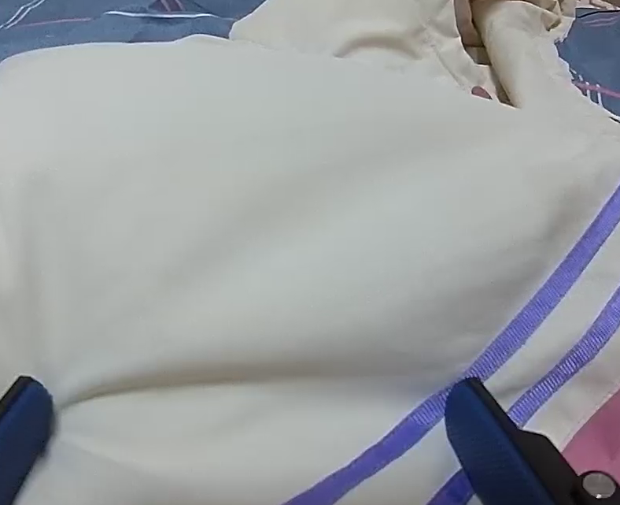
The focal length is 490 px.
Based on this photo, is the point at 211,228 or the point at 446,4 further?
the point at 446,4

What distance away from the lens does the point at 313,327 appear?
108 mm

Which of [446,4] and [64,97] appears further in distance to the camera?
[446,4]

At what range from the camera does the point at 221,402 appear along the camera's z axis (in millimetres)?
105

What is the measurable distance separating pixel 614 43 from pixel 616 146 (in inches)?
21.69

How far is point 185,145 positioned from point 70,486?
0.301 feet

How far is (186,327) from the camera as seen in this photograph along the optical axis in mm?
107

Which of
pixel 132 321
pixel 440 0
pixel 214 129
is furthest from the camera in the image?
pixel 440 0

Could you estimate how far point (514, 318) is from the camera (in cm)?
11.8

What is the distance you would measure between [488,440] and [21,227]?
125 mm

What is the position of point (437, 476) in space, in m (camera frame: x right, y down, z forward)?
(0.030, 0.050, 0.099)

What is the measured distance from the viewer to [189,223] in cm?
11.6

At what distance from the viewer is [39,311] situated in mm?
106

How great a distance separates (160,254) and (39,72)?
99mm

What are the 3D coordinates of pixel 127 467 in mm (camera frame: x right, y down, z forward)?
(-39, 47, 93)

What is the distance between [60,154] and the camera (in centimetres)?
12.3

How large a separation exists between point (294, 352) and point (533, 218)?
7.2 cm

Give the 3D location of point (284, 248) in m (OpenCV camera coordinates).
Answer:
(-0.006, -0.001, 0.115)

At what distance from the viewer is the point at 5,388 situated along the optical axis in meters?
0.10

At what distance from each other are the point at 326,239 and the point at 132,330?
5.1 centimetres

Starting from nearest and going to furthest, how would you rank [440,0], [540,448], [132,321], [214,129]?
[540,448]
[132,321]
[214,129]
[440,0]

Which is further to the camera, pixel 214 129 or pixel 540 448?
pixel 214 129

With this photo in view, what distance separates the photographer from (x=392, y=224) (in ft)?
0.38
